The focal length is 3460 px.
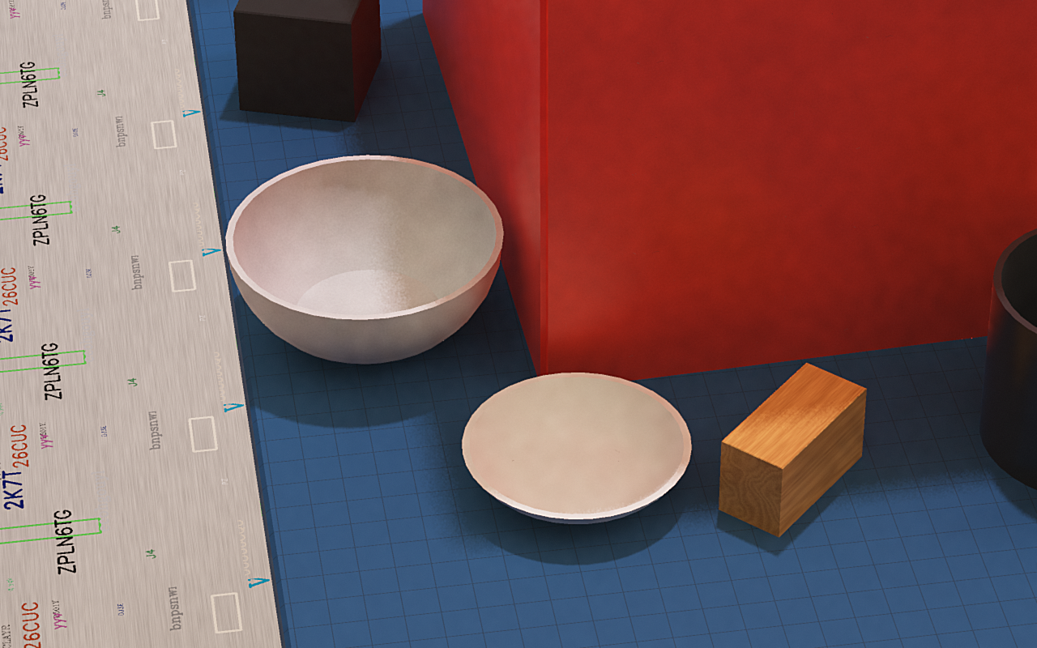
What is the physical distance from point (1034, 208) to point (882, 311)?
0.076m

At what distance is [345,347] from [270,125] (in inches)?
8.24

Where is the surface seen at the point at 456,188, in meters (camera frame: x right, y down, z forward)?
(-0.026, -0.058, 1.472)

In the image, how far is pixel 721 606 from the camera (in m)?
1.326

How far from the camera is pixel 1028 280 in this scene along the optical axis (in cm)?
140.1

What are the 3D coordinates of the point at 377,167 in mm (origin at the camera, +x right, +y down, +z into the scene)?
(-61, -67, 1484)

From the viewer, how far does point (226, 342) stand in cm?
265.0

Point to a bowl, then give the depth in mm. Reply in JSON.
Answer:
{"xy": [576, 447], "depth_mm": 1395}

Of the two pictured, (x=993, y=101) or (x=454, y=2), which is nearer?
(x=993, y=101)

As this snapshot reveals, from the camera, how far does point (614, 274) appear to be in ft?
4.594

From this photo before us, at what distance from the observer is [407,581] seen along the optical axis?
1338mm

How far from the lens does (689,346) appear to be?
143.1cm

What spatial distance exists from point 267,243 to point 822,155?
24.7 cm

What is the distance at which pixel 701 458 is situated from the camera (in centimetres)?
139.6

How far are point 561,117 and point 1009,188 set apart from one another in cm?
19.6

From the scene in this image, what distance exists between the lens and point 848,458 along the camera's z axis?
138.5 centimetres

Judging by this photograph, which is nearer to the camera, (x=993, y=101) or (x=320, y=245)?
(x=993, y=101)

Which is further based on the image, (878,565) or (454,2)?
(454,2)
